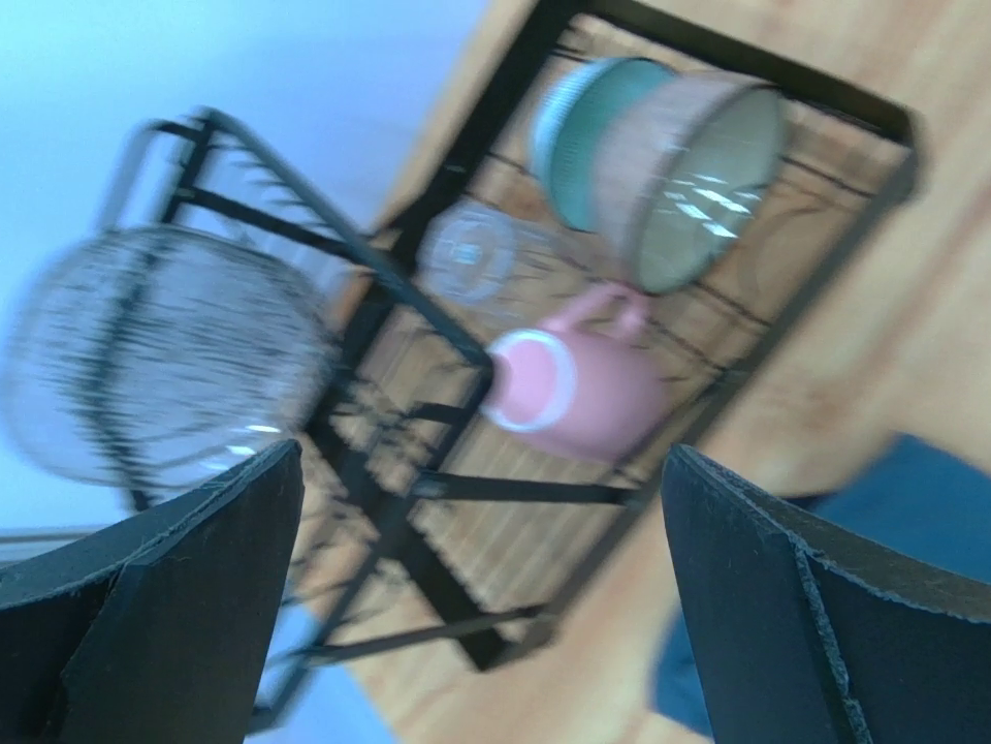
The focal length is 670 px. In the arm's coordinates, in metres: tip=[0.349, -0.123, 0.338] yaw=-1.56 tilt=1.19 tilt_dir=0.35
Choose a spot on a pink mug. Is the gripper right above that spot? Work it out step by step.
Pink mug: at (577, 390)
Going straight down, the gripper lands at: (831, 493)
Offset right in the image ≈ -0.093 m
Offset up in the image ≈ 0.053 m
Image right, in the arm's axes = (cos(yaw), sin(yaw)) = (cos(-1.56), sin(-1.56)) = (0.011, -1.000)
Image up, in the arm's axes = (-sin(yaw), cos(yaw)) = (1.000, 0.011)
Move = offset right × image right + offset up × image up = -0.093 × (0.011, -1.000) + 0.053 × (1.000, 0.011) = (0.052, 0.094) m
New position = tip + move = (0.349, -0.123) + (0.052, 0.094) = (0.401, -0.029) m
Length of the move = √(0.052² + 0.094²) = 0.107 m
Lined up (within 0.02 m)? 0.107 ≥ 0.02, so no
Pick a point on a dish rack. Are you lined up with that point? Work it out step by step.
Dish rack: at (531, 493)
Going straight down, the gripper lands at: (831, 493)
Offset right in the image ≈ -0.098 m
Offset up in the image ≈ -0.003 m
Image right, in the arm's axes = (cos(yaw), sin(yaw)) = (cos(-1.56), sin(-1.56)) = (0.011, -1.000)
Image up, in the arm's axes = (-sin(yaw), cos(yaw)) = (1.000, 0.011)
Move = offset right × image right + offset up × image up = -0.098 × (0.011, -1.000) + (-0.003) × (1.000, 0.011) = (-0.004, 0.098) m
New position = tip + move = (0.349, -0.123) + (-0.004, 0.098) = (0.345, -0.025) m
Length of the move = √((-0.004)² + 0.098²) = 0.098 m
Lined up (within 0.02 m)? 0.098 ≥ 0.02, so no
